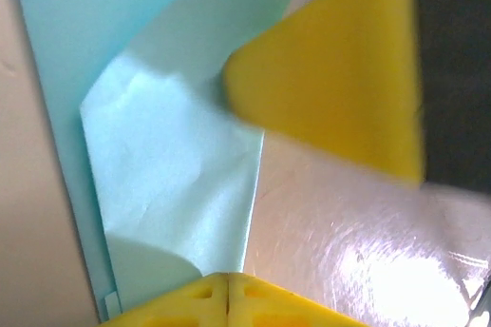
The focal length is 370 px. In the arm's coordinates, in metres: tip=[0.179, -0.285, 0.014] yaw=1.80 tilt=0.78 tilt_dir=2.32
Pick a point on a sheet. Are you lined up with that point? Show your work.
Sheet: pixel (174, 174)
Spot straight below the gripper: (219, 288)
Gap right in the picture ~ -0.013 m
Gap up in the picture ~ 0.031 m
Picture right, in the arm's axes = (cos(yaw), sin(yaw)) = (cos(1.80), sin(1.80)) = (-0.227, 0.974)
Picture up, in the arm's axes = (-sin(yaw), cos(yaw)) = (-0.974, -0.227)
Move = gap right * picture right + gap up * picture up = -0.013 * (-0.227, 0.974) + 0.031 * (-0.974, -0.227) = (-0.027, -0.020) m
Target = tip + move = (0.179, -0.285) + (-0.027, -0.020) = (0.152, -0.305) m
Distance to move = sqrt((-0.027)**2 + (-0.020)**2) = 0.034 m
Lined up (within 0.02 m)? 0.034 >= 0.02, so no
